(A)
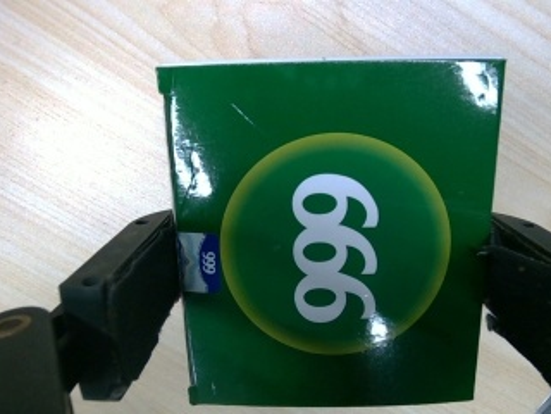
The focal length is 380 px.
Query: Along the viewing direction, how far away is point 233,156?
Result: 7.3 centimeters.
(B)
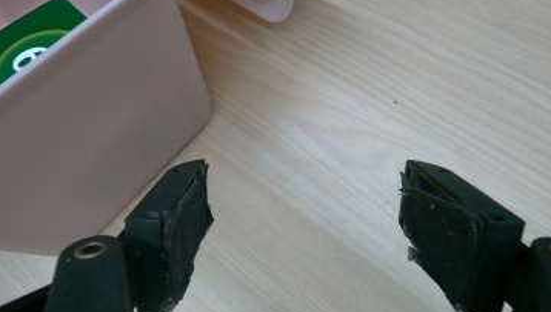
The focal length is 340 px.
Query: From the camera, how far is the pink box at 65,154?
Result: The pink box at 65,154 sits about 15.1 centimeters away.
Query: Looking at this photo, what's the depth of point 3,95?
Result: Approximately 11.2 centimeters.
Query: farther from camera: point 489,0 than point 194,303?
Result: Yes.
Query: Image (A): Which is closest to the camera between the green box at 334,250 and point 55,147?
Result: That's the green box at 334,250.
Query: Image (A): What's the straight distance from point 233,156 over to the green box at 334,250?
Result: Roughly 2.8 centimeters.
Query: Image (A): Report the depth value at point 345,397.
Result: Looks like 8.4 centimeters.
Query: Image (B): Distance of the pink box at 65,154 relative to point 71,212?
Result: I get 4.6 centimeters.
